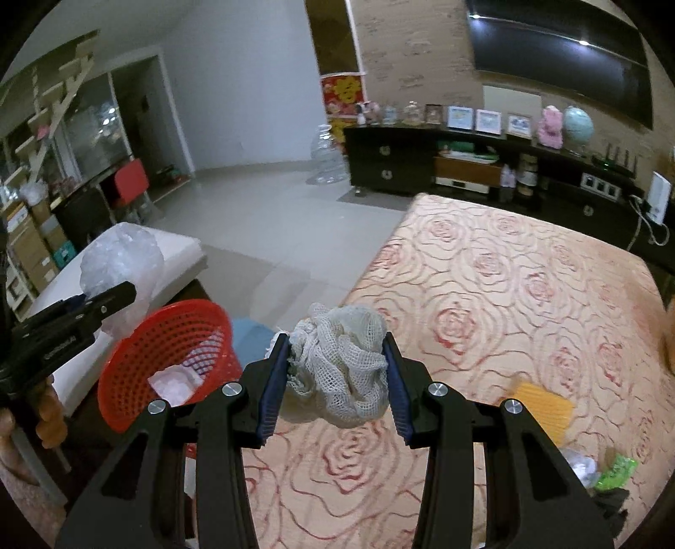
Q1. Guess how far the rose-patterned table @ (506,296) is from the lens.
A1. Maybe 31.2 cm.

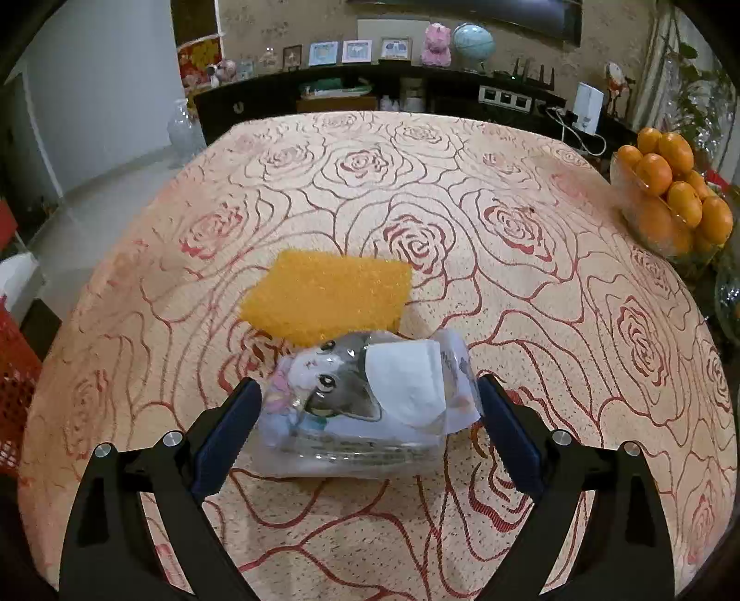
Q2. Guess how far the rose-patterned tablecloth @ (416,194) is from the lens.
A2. Maybe 23.4 cm.

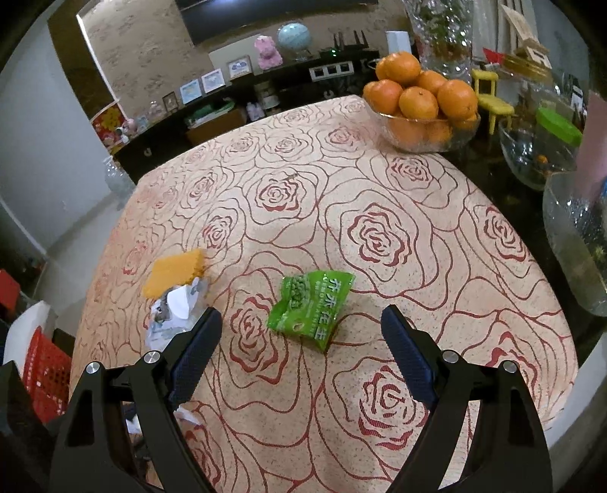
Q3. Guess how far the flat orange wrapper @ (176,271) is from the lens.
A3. Maybe 23.1 cm.

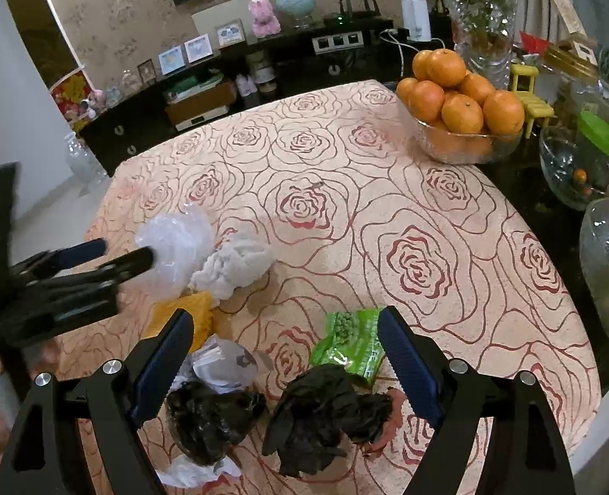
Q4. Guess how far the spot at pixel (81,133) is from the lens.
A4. Maybe 99.8 cm.

